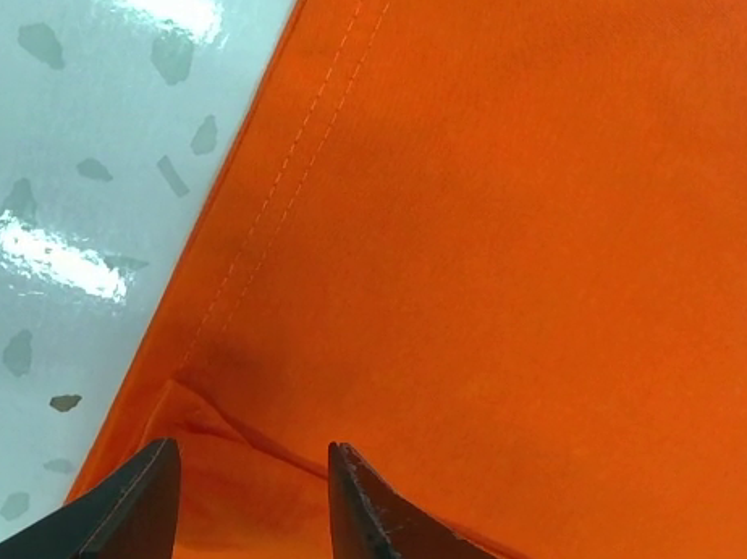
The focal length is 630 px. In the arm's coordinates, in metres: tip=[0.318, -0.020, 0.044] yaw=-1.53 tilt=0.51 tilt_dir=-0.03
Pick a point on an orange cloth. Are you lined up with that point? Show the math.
Orange cloth: at (490, 252)
Going straight down, the gripper lands at: (251, 398)
Gap right in the image ≈ 0.065 m
Gap up in the image ≈ 0.042 m
Image right, in the arm's axes = (cos(yaw), sin(yaw)) = (cos(-1.53), sin(-1.53)) = (0.041, -0.999)
Image up, in the arm's axes = (-sin(yaw), cos(yaw)) = (0.999, 0.041)
Move = gap right * image right + gap up * image up = 0.065 * (0.041, -0.999) + 0.042 * (0.999, 0.041) = (0.045, -0.063) m
New position = tip + move = (0.318, -0.020) + (0.045, -0.063) = (0.363, -0.083) m
Length of the move = sqrt(0.045^2 + (-0.063)^2) = 0.077 m
Lined up (within 0.02 m)? 0.077 >= 0.02, so no
